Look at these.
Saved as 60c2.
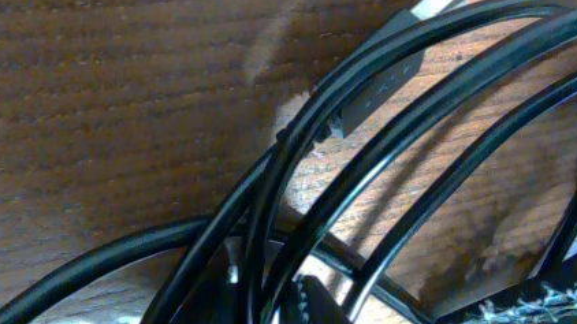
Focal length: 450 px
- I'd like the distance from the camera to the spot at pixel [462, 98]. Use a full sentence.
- From where the picture was taken, the spot at pixel [462, 98] is about 3.5 inches away.
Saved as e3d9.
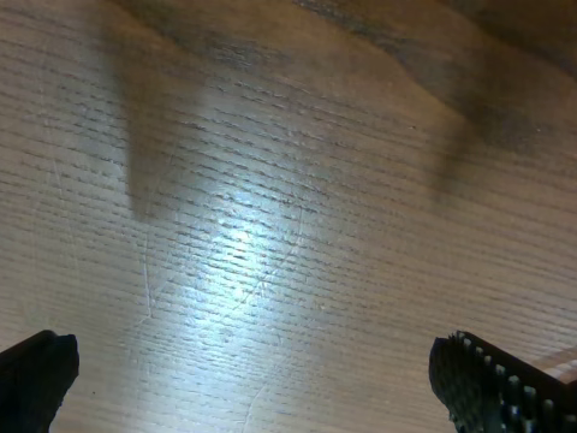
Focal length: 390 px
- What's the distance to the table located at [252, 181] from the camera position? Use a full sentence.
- The range from the camera to the table located at [252, 181] is 4.6 inches.
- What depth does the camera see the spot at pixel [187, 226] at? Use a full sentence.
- The camera's distance to the spot at pixel [187, 226] comes out to 4.9 inches.
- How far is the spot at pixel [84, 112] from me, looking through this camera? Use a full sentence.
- The spot at pixel [84, 112] appears at a camera distance of 4.1 inches.
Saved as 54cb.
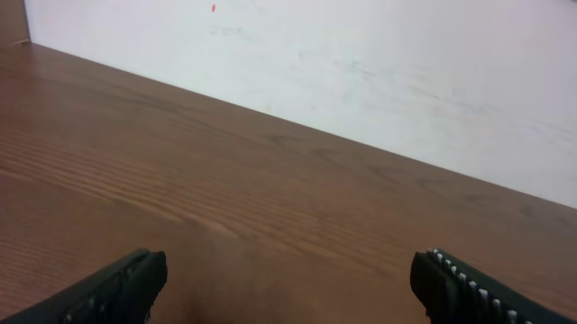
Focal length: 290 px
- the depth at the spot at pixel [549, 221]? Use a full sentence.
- The depth at the spot at pixel [549, 221] is 22.5 inches.
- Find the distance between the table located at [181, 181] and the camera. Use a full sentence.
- The table located at [181, 181] appears at a camera distance of 14.4 inches.
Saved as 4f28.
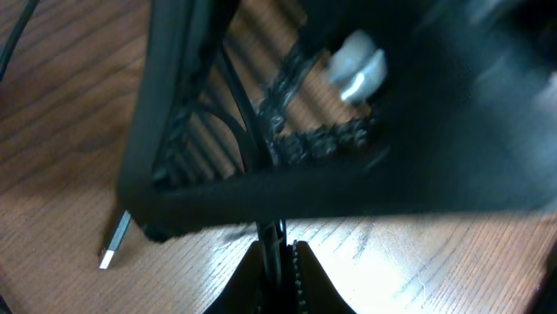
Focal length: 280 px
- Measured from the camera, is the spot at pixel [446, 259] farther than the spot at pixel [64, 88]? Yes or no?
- Yes
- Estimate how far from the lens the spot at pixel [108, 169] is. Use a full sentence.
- The spot at pixel [108, 169] has a depth from the camera of 7.4 inches.
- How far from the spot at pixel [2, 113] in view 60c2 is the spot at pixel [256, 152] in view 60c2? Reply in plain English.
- Straight-line distance, the spot at pixel [256, 152] in view 60c2 to the spot at pixel [2, 113] in view 60c2: 1.7 inches.
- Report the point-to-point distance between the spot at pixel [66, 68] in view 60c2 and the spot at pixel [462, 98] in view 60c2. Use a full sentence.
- The distance from the spot at pixel [66, 68] in view 60c2 to the spot at pixel [462, 98] in view 60c2 is 2.8 inches.
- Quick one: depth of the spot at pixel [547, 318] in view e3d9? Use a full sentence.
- The camera is separated from the spot at pixel [547, 318] in view e3d9 by 6.1 inches.
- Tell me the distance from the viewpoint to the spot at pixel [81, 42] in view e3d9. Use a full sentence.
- The camera sees the spot at pixel [81, 42] in view e3d9 at a depth of 3.7 inches.
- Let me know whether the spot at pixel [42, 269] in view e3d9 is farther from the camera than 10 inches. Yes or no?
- No
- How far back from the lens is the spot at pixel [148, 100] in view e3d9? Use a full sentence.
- The spot at pixel [148, 100] in view e3d9 lies at roughly 4.0 inches from the camera.
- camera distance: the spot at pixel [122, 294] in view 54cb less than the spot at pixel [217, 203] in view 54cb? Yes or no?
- Yes
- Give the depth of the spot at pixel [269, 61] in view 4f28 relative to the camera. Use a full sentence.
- The distance from the camera to the spot at pixel [269, 61] in view 4f28 is 8.8 inches.
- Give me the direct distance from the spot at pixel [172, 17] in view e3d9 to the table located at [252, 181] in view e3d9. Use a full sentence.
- The table located at [252, 181] in view e3d9 lies at a distance from the spot at pixel [172, 17] in view e3d9 of about 1.9 inches.
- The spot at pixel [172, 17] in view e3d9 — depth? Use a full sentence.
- The spot at pixel [172, 17] in view e3d9 lies at roughly 3.7 inches from the camera.
